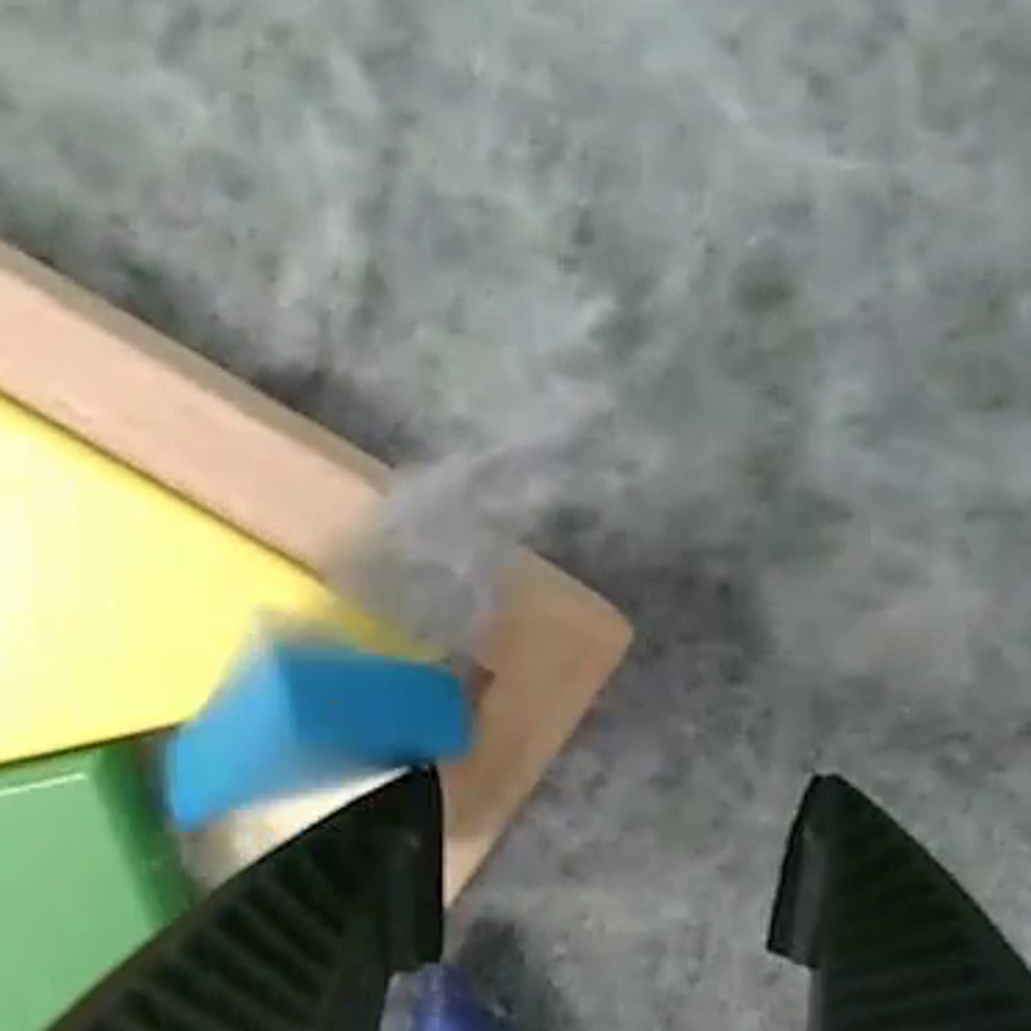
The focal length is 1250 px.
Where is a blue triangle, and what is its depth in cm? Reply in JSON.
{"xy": [316, 714], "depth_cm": 10.7}
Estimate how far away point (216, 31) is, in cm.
11.0
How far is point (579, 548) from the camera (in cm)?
12.6
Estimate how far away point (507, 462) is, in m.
0.122
